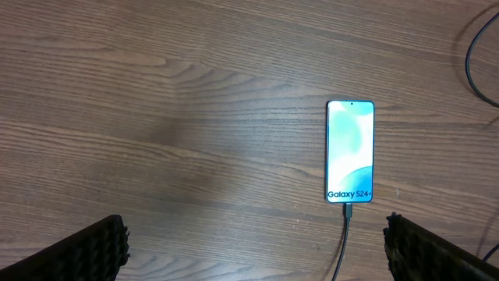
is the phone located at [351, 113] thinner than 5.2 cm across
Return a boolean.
false

